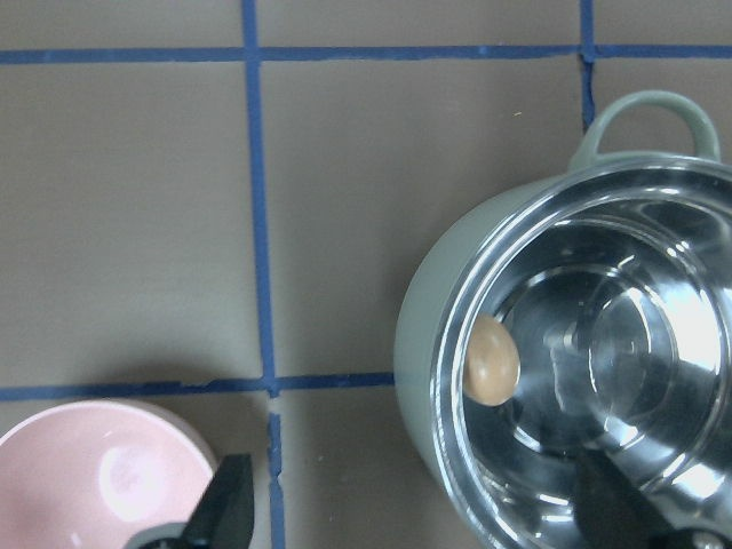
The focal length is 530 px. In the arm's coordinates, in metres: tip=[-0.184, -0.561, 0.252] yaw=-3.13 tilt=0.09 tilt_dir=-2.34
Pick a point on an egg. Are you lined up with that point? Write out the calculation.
Egg: pixel (492, 371)
Where the gripper would land: (364, 337)
Error right in the picture ≈ 0.071 m
Error up in the picture ≈ -0.006 m
Picture right, in the arm's axes = (cos(yaw), sin(yaw)) = (cos(-3.13), sin(-3.13)) = (-1.000, -0.012)
Picture up, in the arm's axes = (-sin(yaw), cos(yaw)) = (0.012, -1.000)
Move = error right * picture right + error up * picture up = 0.071 * (-1.000, -0.012) + (-0.006) * (0.012, -1.000) = (-0.071, 0.005) m
New position = tip + move = (-0.184, -0.561) + (-0.071, 0.005) = (-0.255, -0.556) m
Distance to move = sqrt((-0.071)^2 + 0.005^2) = 0.071 m
Lined up (within 0.02 m)? 0.071 >= 0.02, so no
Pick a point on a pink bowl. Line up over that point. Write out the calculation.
Pink bowl: pixel (97, 471)
Where the gripper would land: (364, 337)
Error right in the picture ≈ -0.190 m
Error up in the picture ≈ -0.087 m
Picture right, in the arm's axes = (cos(yaw), sin(yaw)) = (cos(-3.13), sin(-3.13)) = (-1.000, -0.012)
Picture up, in the arm's axes = (-sin(yaw), cos(yaw)) = (0.012, -1.000)
Move = error right * picture right + error up * picture up = -0.190 * (-1.000, -0.012) + (-0.087) * (0.012, -1.000) = (0.189, 0.089) m
New position = tip + move = (-0.184, -0.561) + (0.189, 0.089) = (0.005, -0.472) m
Distance to move = sqrt(0.189^2 + 0.089^2) = 0.209 m
Already lined up (within 0.02 m)? 0.209 >= 0.02, so no
